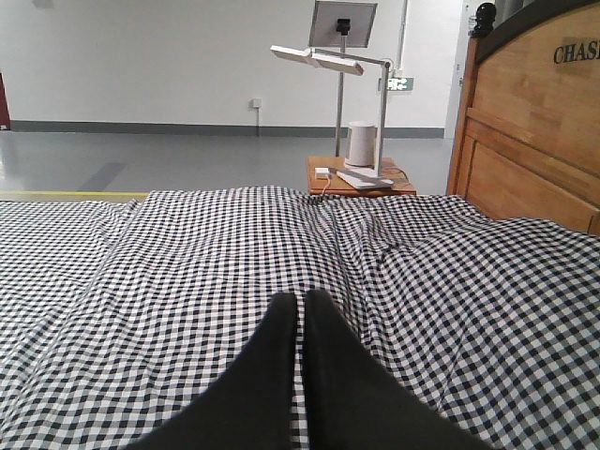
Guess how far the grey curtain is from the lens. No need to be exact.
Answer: I don't see any grey curtain in this image.
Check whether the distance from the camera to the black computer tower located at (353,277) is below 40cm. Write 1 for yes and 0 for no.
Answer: No black computer tower in view, so I can't say.
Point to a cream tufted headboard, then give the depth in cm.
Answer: I can't find the cream tufted headboard in this picture.
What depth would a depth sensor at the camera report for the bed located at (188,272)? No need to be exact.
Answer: Approximately 95cm.
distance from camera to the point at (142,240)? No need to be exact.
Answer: Approximately 111cm.
